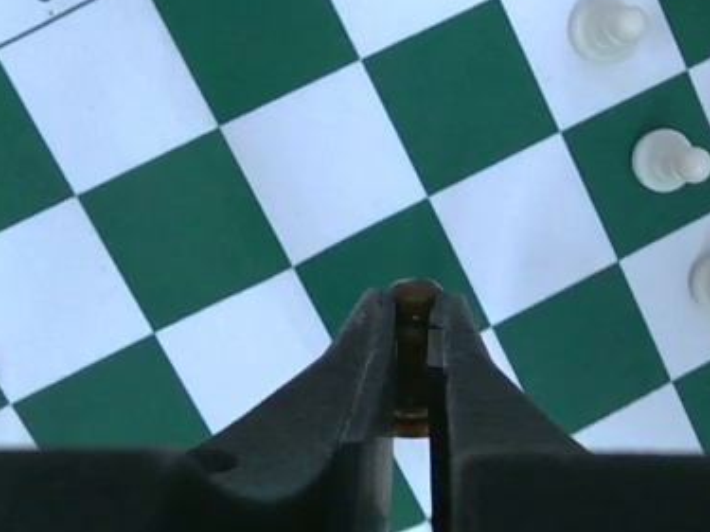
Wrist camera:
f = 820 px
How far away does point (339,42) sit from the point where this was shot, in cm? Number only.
19.4
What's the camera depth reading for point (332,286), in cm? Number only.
20.5
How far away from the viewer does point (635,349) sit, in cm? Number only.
21.2
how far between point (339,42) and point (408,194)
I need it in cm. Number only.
4.0
